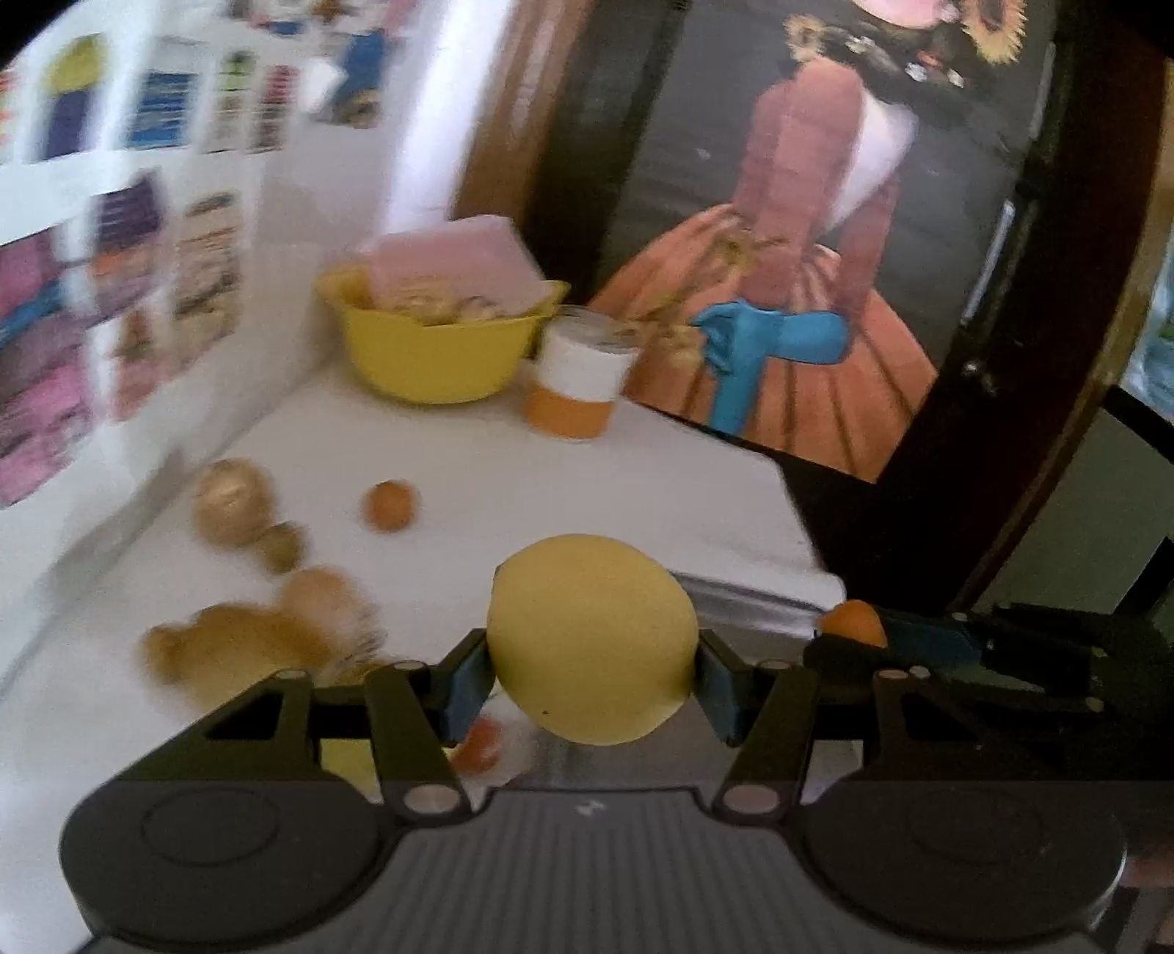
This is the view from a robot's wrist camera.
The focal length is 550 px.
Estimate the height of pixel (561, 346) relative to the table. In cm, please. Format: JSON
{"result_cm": 8.5}
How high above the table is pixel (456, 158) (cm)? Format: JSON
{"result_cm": 21.5}
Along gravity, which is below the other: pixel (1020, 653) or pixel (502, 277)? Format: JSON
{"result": "pixel (502, 277)"}
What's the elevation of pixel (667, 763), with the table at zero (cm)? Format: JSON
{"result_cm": 0.0}
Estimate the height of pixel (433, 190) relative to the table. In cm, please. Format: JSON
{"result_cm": 17.5}
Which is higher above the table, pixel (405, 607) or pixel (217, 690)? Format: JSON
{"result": "pixel (217, 690)"}
